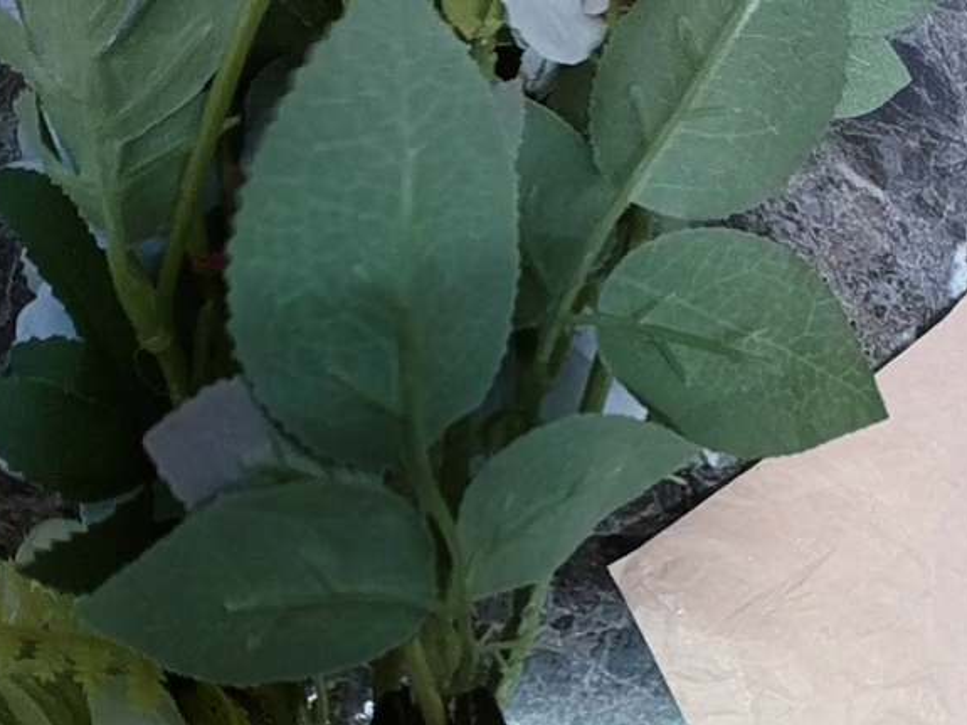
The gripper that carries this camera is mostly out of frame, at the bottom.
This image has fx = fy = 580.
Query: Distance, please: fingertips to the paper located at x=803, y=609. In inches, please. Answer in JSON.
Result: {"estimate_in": 3.5}
